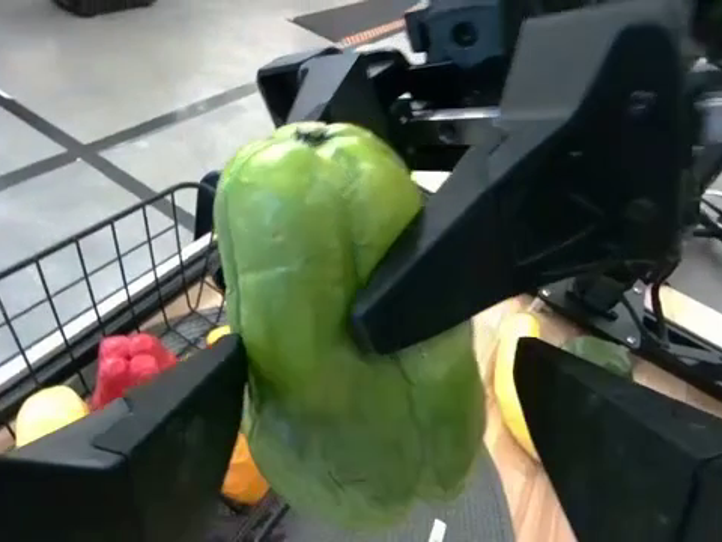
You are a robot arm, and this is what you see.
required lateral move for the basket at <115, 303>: Left.
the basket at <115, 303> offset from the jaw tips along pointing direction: 30.8 cm.
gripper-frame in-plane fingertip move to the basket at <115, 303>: Left by 22.2 cm, down by 11.9 cm.
